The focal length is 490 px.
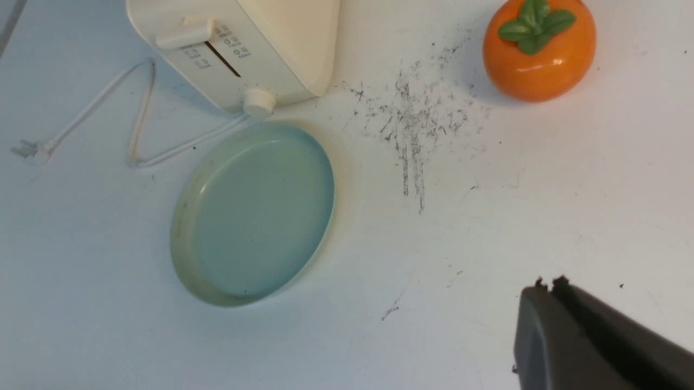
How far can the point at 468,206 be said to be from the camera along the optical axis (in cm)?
39.6

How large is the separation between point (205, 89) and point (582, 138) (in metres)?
0.343

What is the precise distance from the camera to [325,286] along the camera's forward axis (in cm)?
42.7

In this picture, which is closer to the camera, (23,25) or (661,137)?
(661,137)

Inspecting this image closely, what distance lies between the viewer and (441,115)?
441mm

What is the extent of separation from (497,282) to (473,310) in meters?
0.027

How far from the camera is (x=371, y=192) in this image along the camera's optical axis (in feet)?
1.451

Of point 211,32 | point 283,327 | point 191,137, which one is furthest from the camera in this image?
point 191,137

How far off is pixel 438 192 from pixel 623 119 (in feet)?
0.484

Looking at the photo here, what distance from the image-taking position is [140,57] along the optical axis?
2.292 ft

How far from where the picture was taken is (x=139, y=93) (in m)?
0.665

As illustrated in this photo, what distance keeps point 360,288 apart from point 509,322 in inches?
4.81

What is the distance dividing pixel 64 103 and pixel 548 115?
69.1 centimetres

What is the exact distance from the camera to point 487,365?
13.63 inches

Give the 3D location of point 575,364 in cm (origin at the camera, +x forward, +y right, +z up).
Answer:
(8.2, 3.6, -2.7)

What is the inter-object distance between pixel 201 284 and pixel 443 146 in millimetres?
266

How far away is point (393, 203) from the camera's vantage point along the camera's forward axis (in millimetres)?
428

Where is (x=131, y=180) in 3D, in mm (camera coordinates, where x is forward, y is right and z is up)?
(600, -274, 29)

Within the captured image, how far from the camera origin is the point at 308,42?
17.73 inches

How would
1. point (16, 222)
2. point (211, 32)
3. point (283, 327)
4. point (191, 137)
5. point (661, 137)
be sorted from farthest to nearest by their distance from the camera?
point (16, 222)
point (191, 137)
point (283, 327)
point (211, 32)
point (661, 137)

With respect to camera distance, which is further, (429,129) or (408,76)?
(408,76)

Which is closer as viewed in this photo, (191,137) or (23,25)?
(191,137)

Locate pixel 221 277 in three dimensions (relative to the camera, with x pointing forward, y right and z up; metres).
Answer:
(0.477, -0.132, -0.071)
